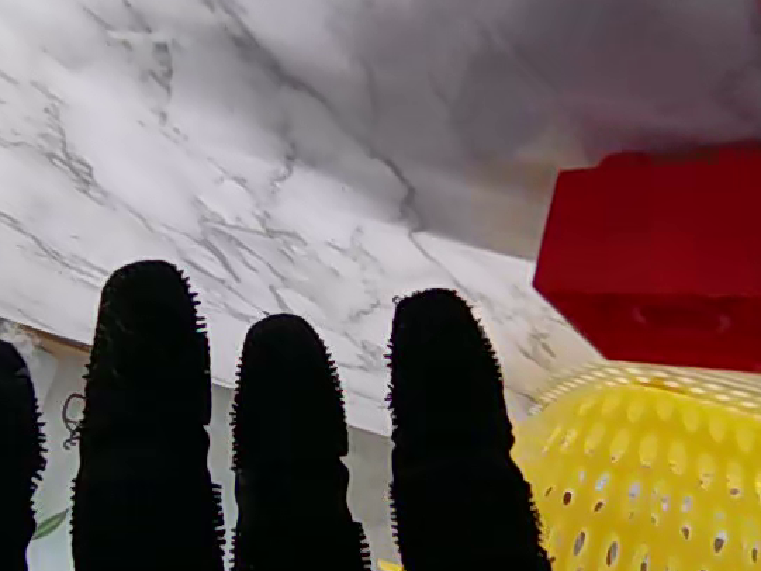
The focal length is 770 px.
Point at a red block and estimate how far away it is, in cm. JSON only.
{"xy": [681, 258], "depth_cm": 9.8}
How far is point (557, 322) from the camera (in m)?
0.193
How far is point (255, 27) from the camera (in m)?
0.112
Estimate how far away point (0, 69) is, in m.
0.150
